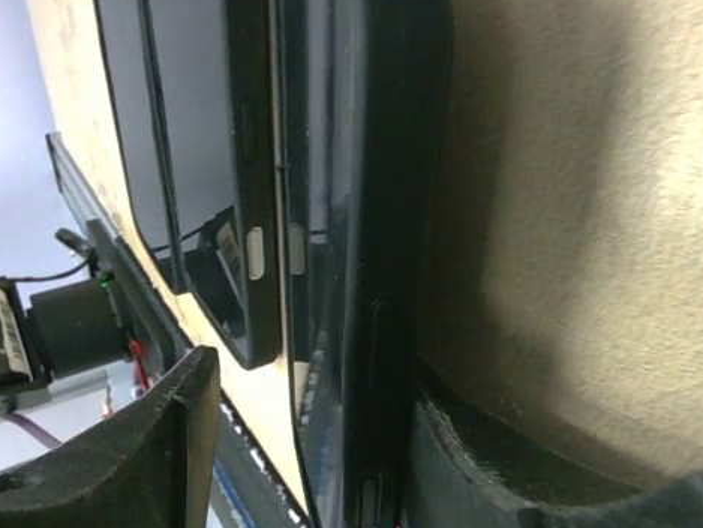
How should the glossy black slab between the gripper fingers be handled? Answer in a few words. Grip gently by the edges
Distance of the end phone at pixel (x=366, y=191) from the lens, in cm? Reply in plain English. Maybe 9.4 centimetres.
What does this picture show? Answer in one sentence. A gripper's dark fingers are at a row of flat, glossy black phone-like devices on a tan surface, with black equipment and wires in the background.
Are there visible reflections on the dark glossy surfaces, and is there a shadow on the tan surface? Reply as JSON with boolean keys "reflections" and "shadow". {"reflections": true, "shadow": true}
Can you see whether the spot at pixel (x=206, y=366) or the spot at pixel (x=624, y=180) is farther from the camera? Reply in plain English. The spot at pixel (x=206, y=366).
